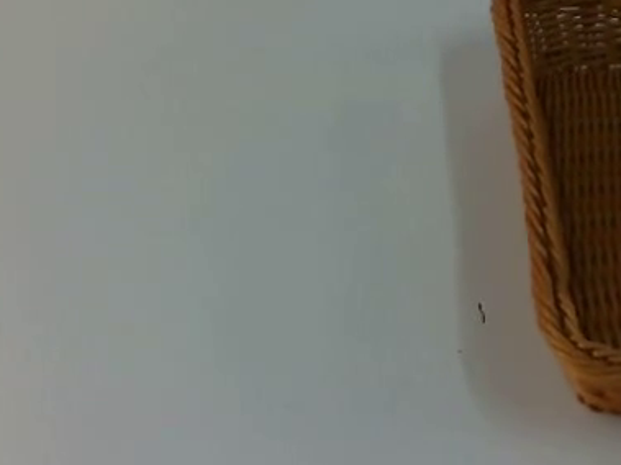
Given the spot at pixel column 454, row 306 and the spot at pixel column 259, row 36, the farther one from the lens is the spot at pixel column 259, row 36.
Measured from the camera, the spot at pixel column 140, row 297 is 51.3 cm away.
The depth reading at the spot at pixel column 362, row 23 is 66.5 cm.
